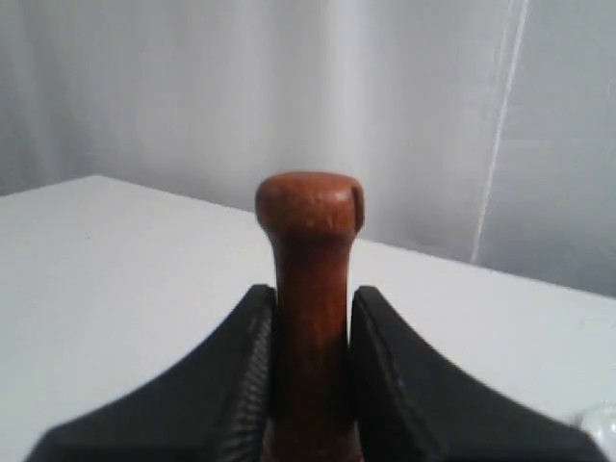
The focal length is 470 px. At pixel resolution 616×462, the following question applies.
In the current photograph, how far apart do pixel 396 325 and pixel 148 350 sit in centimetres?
36.3

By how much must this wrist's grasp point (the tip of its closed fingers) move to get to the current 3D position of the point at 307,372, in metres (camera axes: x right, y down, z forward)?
(-0.002, 0.003, -0.013)

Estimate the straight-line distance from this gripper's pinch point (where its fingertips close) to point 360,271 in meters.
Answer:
0.429

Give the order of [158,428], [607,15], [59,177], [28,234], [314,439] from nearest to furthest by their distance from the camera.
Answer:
1. [158,428]
2. [314,439]
3. [607,15]
4. [28,234]
5. [59,177]

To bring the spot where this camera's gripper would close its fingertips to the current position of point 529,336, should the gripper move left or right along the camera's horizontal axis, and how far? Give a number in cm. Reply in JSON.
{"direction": "right", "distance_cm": 19.5}

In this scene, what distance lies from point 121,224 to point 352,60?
402mm

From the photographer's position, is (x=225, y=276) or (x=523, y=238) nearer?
(x=225, y=276)

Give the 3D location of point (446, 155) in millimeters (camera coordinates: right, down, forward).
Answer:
(181, -74, 621)

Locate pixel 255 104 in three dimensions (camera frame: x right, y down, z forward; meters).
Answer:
(-0.081, -0.169, 0.745)

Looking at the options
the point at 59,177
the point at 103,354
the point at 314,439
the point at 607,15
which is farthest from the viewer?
the point at 59,177

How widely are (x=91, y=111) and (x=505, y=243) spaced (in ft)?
2.626

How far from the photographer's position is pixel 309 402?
4.22 inches

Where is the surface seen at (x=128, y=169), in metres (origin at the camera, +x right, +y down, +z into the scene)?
(-0.358, -0.085, 0.955)

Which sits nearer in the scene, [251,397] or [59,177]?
[251,397]

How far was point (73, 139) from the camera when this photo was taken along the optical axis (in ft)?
3.340

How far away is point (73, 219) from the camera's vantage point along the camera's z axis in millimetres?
710

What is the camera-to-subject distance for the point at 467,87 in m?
0.582

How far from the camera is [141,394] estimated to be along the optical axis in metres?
0.068

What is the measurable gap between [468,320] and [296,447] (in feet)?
1.233

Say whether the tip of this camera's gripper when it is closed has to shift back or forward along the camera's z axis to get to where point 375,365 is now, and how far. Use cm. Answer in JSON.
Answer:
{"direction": "back", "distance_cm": 3.1}

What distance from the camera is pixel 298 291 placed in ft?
0.352

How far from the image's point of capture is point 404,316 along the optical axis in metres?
0.456

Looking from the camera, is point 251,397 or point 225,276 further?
point 225,276

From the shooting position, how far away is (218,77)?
2.506 ft

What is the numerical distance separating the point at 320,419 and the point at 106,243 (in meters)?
0.582

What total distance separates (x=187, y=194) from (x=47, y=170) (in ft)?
1.460

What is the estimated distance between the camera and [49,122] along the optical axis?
3.419ft
